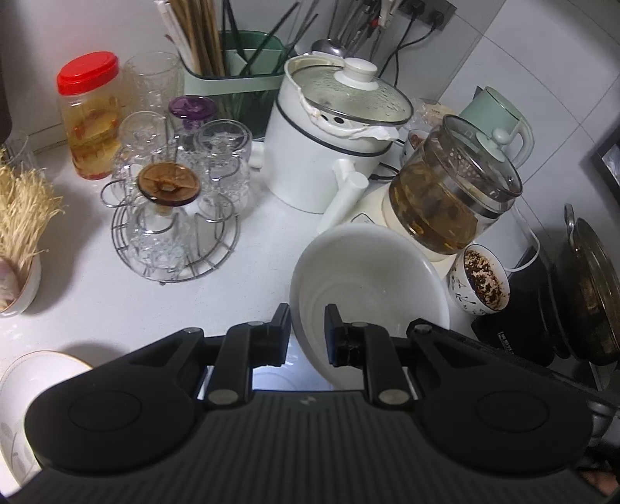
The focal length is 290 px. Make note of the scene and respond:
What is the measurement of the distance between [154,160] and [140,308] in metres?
0.163

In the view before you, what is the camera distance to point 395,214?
40.5cm

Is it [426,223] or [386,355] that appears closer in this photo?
[386,355]

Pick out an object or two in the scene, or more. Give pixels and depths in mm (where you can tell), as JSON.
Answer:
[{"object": "glass tea kettle", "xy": [453, 194]}, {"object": "white bowl", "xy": [368, 271], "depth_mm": 212}, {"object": "desk", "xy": [97, 310], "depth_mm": 259}]

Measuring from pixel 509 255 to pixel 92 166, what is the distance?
0.860 metres

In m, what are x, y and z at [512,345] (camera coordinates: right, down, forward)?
(0.382, 0.192, 0.420)

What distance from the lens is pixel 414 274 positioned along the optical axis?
0.201 meters

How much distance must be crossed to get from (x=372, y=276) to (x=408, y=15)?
0.611 metres

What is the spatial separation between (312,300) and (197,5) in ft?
1.158

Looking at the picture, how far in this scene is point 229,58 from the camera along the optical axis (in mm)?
347

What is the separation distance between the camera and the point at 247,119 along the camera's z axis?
1.383 ft

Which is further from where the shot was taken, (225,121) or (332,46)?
(332,46)

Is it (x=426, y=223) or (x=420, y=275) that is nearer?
(x=420, y=275)

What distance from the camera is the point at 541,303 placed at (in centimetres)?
46.5

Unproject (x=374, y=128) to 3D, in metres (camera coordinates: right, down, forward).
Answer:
(0.073, -0.128, 0.300)

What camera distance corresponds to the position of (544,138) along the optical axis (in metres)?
0.589

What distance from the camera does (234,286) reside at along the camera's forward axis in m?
0.338

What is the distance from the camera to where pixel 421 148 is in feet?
1.169
